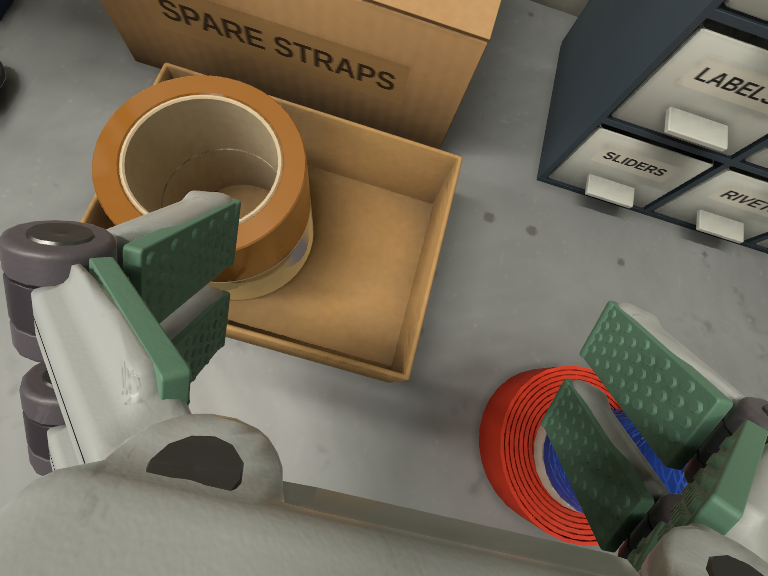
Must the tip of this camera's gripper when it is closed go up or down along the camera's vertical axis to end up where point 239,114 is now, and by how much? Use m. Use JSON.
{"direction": "up", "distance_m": 0.109}

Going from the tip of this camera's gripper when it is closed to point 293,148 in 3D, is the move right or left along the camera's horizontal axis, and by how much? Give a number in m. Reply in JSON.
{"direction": "left", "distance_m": 0.056}

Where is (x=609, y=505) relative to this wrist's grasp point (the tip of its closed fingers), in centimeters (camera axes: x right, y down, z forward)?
(5.0, 4.4, -2.7)

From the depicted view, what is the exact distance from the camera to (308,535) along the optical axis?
1.26 inches

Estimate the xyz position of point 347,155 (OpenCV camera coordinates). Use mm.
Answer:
(-27, -97, 294)

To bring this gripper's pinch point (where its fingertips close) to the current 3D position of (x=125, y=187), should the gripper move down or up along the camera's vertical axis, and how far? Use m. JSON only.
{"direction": "up", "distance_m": 0.061}

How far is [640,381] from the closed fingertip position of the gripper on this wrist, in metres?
0.065

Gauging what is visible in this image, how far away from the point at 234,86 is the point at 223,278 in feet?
0.351

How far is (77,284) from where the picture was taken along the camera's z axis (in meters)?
0.061

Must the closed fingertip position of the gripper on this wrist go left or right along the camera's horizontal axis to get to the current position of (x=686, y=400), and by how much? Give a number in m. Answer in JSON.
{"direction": "right", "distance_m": 0.059}

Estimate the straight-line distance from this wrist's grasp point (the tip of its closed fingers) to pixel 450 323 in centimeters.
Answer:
18.5

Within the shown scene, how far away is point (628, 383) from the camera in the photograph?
105mm

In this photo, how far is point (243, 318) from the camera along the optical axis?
28.6cm

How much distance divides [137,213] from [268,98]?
0.093 meters

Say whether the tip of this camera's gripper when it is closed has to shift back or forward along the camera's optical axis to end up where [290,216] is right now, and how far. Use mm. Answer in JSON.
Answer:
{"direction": "forward", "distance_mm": 83}

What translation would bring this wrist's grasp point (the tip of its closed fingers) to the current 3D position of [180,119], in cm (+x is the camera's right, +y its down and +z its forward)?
(-12.2, -10.6, 9.8)

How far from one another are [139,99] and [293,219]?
4.00 inches

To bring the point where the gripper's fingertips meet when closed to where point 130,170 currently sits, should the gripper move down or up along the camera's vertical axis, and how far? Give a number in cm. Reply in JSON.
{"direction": "up", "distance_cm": 7.2}

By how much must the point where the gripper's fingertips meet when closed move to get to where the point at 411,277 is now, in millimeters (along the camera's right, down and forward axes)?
(14, -19, 181)

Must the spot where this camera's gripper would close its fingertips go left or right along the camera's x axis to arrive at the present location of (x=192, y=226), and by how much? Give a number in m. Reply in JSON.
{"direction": "left", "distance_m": 0.050}
